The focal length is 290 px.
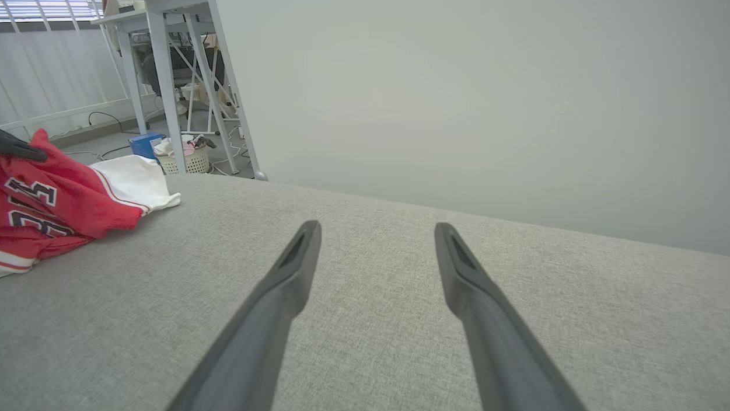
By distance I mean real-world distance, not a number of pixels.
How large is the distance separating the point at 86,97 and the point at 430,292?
10.947ft

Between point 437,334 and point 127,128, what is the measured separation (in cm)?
336.6

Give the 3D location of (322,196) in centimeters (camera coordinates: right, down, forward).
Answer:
(-6.1, -1.3, 40.8)

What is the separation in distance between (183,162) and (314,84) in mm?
878

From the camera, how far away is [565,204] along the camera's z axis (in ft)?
1.551

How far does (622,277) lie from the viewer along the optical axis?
23.8 cm

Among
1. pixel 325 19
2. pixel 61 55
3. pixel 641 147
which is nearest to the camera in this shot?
pixel 641 147

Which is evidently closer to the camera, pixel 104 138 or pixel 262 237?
pixel 262 237

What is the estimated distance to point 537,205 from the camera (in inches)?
19.50

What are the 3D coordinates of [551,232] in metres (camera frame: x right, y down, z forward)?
(0.207, 0.030, 0.314)

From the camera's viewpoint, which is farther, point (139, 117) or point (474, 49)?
point (139, 117)

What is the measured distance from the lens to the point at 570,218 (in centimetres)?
47.8

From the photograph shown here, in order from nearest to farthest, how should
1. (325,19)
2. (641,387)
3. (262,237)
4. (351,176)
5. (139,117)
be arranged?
(641,387), (262,237), (325,19), (351,176), (139,117)

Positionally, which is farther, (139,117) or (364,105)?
(139,117)

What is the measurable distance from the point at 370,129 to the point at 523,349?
0.554 m

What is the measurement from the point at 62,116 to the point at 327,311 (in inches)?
127.27

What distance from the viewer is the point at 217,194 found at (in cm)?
42.6

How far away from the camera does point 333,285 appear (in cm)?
24.1

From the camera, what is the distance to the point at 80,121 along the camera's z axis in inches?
91.45

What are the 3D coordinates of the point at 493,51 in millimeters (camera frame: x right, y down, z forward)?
(192, -230, 420)

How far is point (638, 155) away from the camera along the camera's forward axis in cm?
39.5

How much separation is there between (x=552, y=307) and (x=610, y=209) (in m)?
0.350

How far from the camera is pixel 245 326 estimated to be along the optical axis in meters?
0.066
